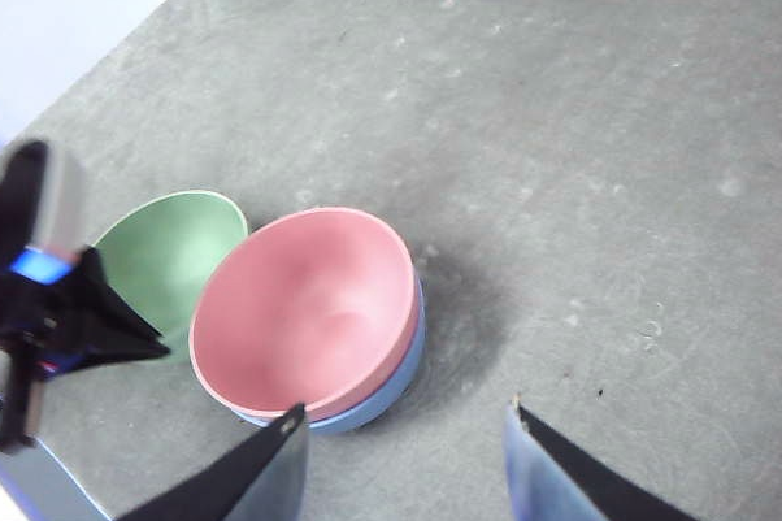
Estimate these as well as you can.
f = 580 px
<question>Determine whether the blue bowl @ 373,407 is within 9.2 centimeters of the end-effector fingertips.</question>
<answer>Nope.</answer>
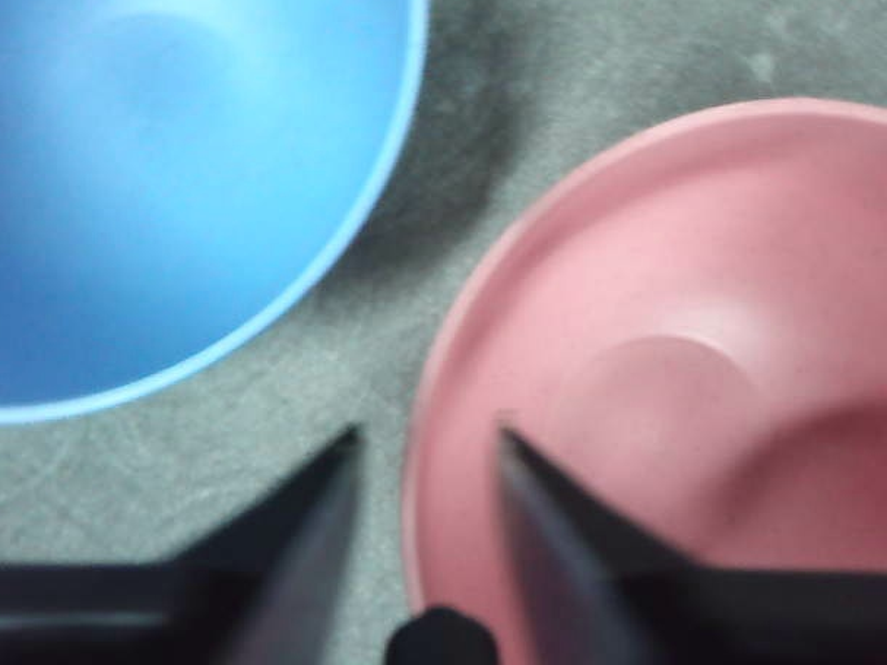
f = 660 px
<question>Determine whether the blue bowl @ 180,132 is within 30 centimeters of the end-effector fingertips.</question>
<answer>Yep.</answer>
